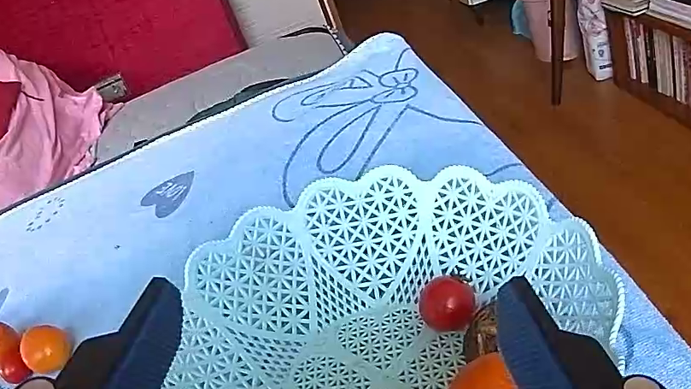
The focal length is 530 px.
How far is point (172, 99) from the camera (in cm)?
212.5
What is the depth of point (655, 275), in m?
1.00
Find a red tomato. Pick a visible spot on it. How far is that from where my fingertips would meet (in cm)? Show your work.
Where the fingertips would meet: pixel (338, 296), depth ≈ 12.9 cm
Red tomato: pixel (447, 302), depth ≈ 24.7 cm
Ahead = object depth − fingertip depth = 24.7 − 12.9 = 11.8 cm
Right of the fingertips ≈ 5.5 cm
Down from the fingertips ≈ 3.7 cm
Total distance = √(ahead² + right² + down²) = √(11.8² + 5.5² + 3.7²) = 13.5 cm
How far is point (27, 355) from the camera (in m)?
0.32
